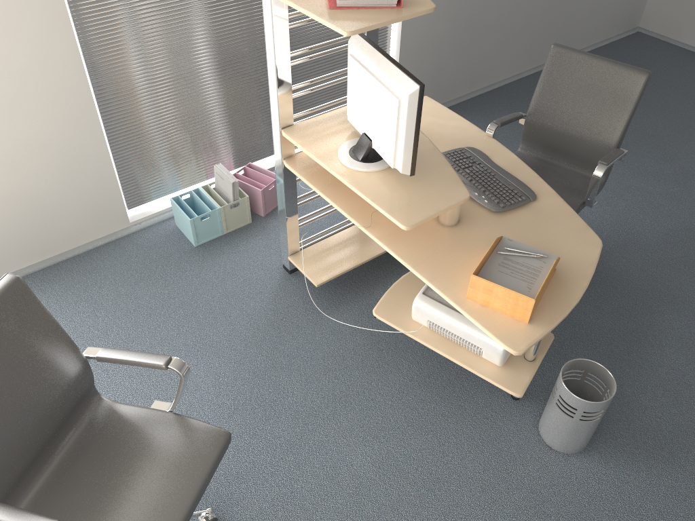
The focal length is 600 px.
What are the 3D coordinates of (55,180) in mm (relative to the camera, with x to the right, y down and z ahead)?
(-1474, -403, 3044)

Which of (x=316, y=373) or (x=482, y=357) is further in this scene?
(x=316, y=373)

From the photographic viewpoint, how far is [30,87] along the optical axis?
2.73 meters

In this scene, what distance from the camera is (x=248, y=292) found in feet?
10.3

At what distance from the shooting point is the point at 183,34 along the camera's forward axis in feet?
10.2

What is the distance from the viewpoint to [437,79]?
4.41 metres

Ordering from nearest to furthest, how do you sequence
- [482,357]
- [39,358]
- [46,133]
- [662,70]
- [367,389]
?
1. [39,358]
2. [482,357]
3. [367,389]
4. [46,133]
5. [662,70]

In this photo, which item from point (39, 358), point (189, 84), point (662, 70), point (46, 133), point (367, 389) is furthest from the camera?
point (662, 70)

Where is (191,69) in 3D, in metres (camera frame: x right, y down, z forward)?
(-0.84, -1.03, 3.24)

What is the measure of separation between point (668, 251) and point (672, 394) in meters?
1.04

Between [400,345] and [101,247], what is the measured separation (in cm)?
177

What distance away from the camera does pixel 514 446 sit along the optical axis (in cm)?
251

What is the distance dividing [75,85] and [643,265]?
10.1 ft

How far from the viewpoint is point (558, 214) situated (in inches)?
97.7

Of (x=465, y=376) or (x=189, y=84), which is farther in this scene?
(x=189, y=84)

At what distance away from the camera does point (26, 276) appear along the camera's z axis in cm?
320

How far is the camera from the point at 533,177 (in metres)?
2.67

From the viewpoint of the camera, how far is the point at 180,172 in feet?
11.7

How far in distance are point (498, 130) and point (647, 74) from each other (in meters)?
1.65

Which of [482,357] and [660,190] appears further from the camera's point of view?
[660,190]

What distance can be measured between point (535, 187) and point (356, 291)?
1.06 metres

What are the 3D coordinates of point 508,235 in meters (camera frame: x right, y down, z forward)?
(0.63, -0.10, 2.37)

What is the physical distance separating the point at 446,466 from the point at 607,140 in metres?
1.73
